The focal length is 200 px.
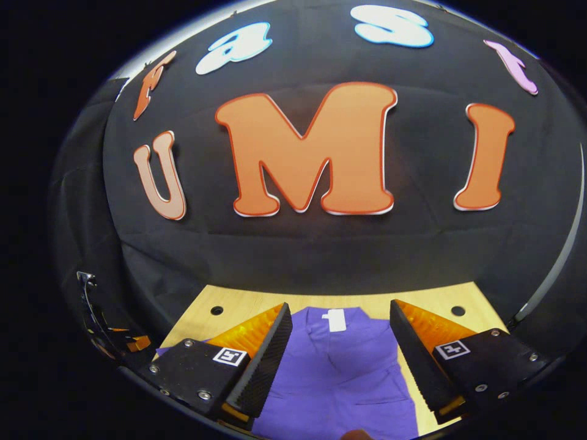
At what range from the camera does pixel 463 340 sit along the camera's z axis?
0.158ft

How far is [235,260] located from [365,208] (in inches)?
16.82

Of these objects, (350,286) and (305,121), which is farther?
(350,286)

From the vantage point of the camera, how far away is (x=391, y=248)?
45.2 centimetres

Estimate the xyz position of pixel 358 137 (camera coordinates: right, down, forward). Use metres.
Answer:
(0.111, -0.174, 0.316)

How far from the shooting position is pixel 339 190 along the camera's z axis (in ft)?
1.254

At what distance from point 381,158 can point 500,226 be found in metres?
0.458

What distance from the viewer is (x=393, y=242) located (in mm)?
439

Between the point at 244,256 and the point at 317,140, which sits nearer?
the point at 317,140

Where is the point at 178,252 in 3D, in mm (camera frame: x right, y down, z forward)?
(-444, 129, 641)

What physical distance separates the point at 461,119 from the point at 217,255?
0.773m

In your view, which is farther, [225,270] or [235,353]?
[225,270]

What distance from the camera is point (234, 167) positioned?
16.01 inches

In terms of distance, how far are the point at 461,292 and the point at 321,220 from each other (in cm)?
62.8

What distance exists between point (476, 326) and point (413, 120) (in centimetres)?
68.7

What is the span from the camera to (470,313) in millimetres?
374

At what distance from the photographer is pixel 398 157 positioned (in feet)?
1.046

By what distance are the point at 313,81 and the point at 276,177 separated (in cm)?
23.7

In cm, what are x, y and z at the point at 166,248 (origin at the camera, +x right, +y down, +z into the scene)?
(-50.8, 11.7, 64.6)

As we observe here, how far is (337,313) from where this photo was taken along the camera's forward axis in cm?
54.6

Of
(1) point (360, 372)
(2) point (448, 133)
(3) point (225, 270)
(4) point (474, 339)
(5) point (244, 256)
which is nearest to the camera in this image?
(4) point (474, 339)

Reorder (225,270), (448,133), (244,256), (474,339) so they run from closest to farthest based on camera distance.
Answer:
1. (474,339)
2. (448,133)
3. (244,256)
4. (225,270)

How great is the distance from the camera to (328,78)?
0.904 ft
